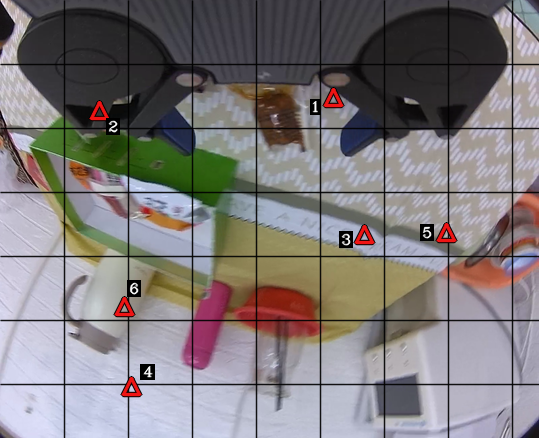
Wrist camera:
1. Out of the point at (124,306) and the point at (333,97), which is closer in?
The point at (333,97).
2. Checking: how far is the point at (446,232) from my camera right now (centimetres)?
Around 25.7cm.
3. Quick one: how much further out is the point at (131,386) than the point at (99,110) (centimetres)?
Around 35.9cm.
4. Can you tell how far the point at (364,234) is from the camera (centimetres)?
Around 29.9cm.
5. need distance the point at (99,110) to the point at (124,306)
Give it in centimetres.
Around 52.0cm.
